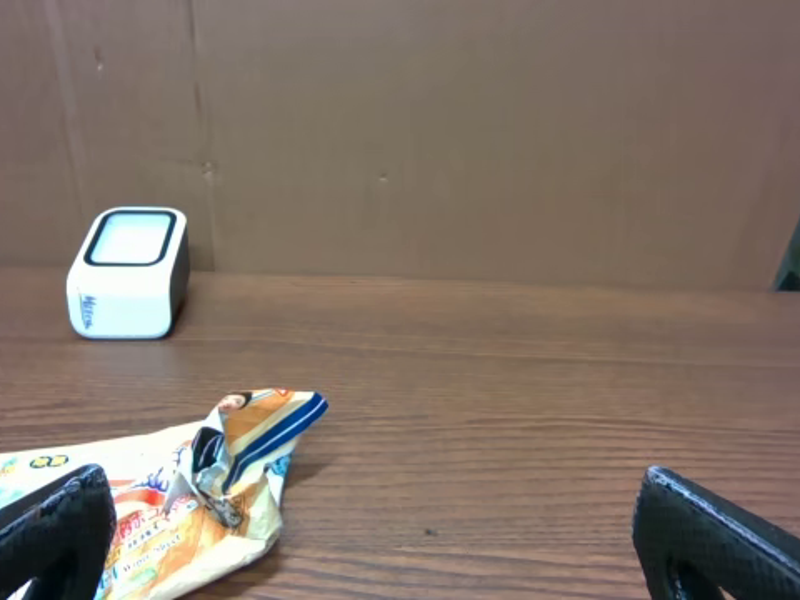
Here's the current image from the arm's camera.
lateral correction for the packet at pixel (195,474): left
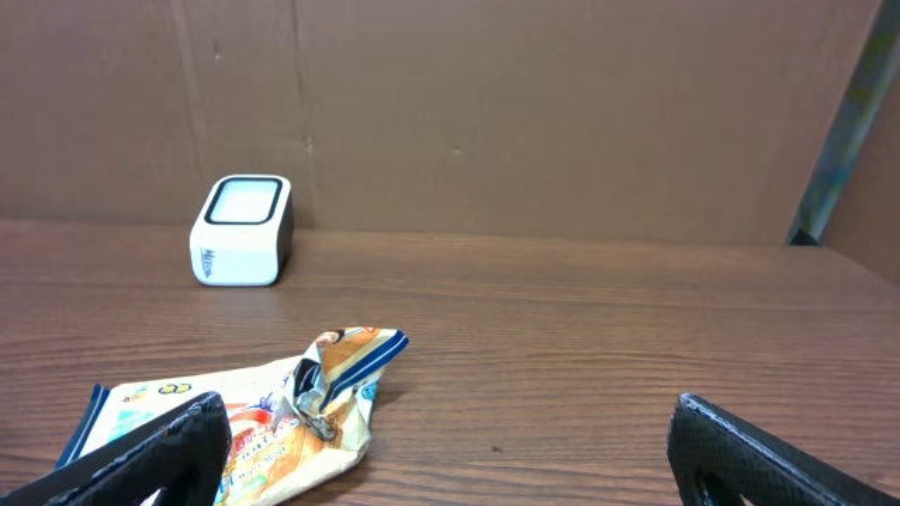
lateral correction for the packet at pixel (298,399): left
